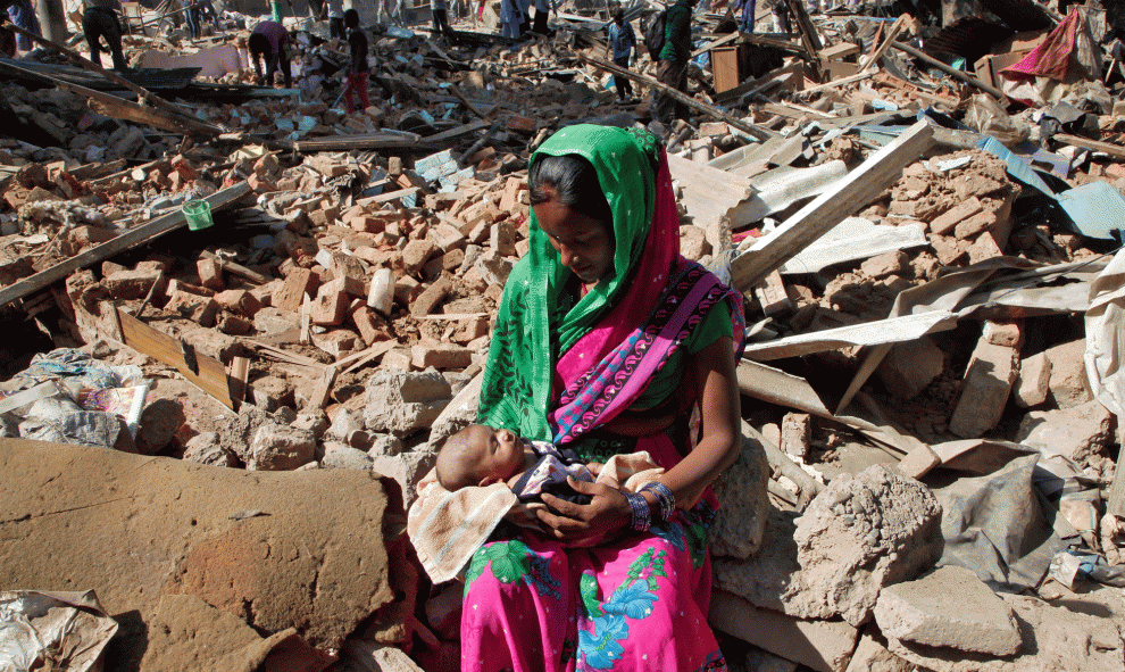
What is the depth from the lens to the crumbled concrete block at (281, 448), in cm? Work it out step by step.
Opposite edges: (250, 446), (316, 445)
Actual size across the line of sight ≈ 27.8 cm
Size in the image = sqrt((316 - 250)^2 + (446 - 445)^2) = 66 px
Focal length ≈ 660 px
Depth = focal length * actual size / size in the image = 660 * 27.8 / 66 = 278.0 cm
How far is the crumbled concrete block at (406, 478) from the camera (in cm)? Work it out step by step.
Opposite edges: (373, 466), (434, 466)
Actual size across the line of sight ≈ 23.9 cm
Size in the image = 434 - 373 = 61 px
Depth = focal length * actual size / size in the image = 660 * 23.9 / 61 = 258.6 cm
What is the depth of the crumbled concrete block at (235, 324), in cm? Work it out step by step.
Opposite edges: (217, 317), (253, 329)
Actual size across the line of sight ≈ 28.1 cm
Size in the image = sqrt((253 - 217)^2 + (329 - 317)^2) = 38 px
Depth = focal length * actual size / size in the image = 660 * 28.1 / 38 = 488.1 cm
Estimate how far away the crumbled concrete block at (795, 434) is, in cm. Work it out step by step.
Opposite edges: (794, 412), (794, 457)
Actual size across the line of sight ≈ 23.4 cm
Size in the image = 457 - 412 = 45 px
Depth = focal length * actual size / size in the image = 660 * 23.4 / 45 = 343.2 cm
